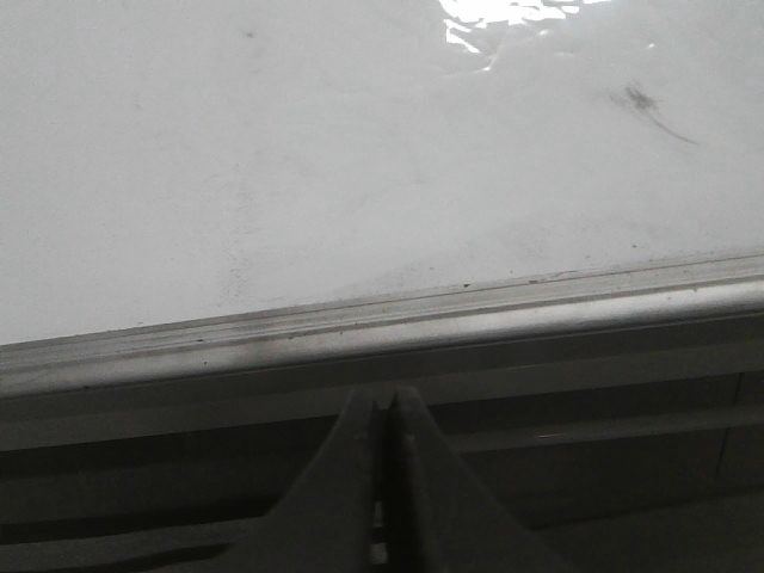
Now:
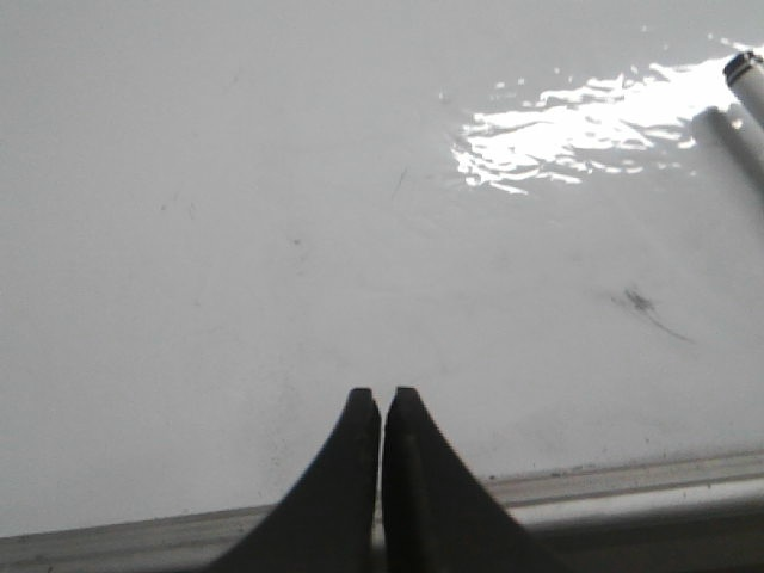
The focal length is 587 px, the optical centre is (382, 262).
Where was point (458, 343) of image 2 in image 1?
[436, 147]
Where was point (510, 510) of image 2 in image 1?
[483, 318]
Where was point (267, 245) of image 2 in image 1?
[218, 36]
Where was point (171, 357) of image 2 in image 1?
[113, 164]
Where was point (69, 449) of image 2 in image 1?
[8, 262]
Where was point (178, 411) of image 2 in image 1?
[125, 221]
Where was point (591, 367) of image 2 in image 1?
[580, 170]
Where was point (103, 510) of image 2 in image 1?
[50, 323]
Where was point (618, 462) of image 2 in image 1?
[601, 268]
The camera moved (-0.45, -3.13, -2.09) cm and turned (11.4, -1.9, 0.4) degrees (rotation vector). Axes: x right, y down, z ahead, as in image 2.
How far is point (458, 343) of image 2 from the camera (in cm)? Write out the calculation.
In image 1: (436, 147)
Lens distortion: small
With the camera's turn undone = (436, 147) rotated by (-11.4, 1.9, -0.4) degrees = (454, 265)
Shift in y = 265 - 343 = -78 px
Pixels from centre = 265 - 262 = 3 px
Depth = (focal length · move down - pixels from centre · move ahead) / shift = (587 · (-3.13) - 3 · (-2.09)) / (-78) = (-1837.31 - (-6.27)) / (-78) = -1831.04 / (-78) = 23.5 cm
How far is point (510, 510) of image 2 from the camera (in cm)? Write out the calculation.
In image 1: (483, 318)
Lens distortion: small
With the camera's turn undone = (483, 318) rotated by (-11.4, 1.9, -0.4) degrees = (509, 440)
Shift in y = 440 - 510 = -70 px
Pixels from centre = 440 - 262 = 178 px
Depth = (focal length · move down - pixels from centre · move ahead) / shift = (587 · (-3.13) - 178 · (-2.09)) / (-70) = (-1837.31 - (-372.02)) / (-70) = -1465.29 / (-70) = 20.9 cm
